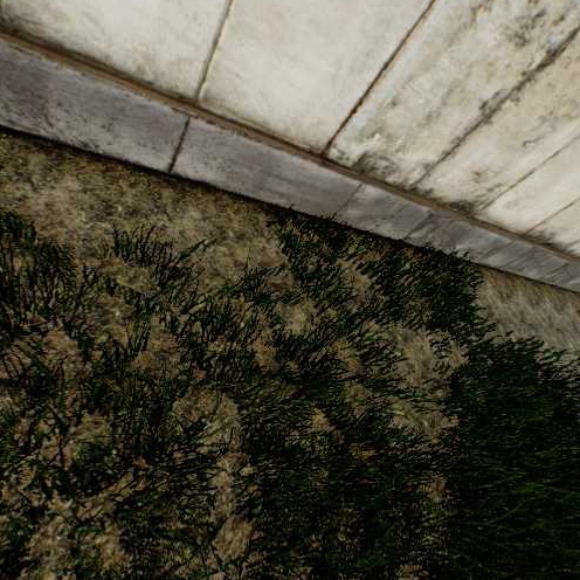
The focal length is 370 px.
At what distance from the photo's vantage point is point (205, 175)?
3.64 metres

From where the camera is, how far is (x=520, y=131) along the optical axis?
3844 millimetres

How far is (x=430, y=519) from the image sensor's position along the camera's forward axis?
10.4 ft

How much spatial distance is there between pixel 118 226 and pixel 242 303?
1200mm

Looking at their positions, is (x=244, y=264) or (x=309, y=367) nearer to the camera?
(x=309, y=367)

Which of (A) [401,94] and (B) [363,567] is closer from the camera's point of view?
(B) [363,567]

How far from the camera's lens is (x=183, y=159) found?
3445mm

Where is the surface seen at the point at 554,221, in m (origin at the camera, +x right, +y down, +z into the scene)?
(3.82, -0.96, 5.39)

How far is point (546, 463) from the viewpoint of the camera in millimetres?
3971

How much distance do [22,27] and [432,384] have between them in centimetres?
458

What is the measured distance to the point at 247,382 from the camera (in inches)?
114

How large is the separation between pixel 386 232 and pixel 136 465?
12.8ft

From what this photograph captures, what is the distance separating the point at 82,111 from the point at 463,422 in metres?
4.57

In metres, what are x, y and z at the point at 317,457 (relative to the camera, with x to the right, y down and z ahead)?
(0.21, 1.28, 2.74)

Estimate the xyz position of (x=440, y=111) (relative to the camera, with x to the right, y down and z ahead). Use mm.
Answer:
(1358, -1588, 3493)

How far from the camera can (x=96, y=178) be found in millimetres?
3331

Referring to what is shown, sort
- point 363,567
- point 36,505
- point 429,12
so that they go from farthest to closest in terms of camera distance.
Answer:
point 429,12 > point 363,567 > point 36,505

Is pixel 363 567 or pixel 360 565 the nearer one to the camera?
pixel 360 565

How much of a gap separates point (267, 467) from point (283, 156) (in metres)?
2.70

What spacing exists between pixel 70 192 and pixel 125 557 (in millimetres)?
2675

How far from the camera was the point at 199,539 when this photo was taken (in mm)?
2281

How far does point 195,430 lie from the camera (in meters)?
2.38

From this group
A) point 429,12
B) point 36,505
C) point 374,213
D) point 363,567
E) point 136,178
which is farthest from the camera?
point 374,213
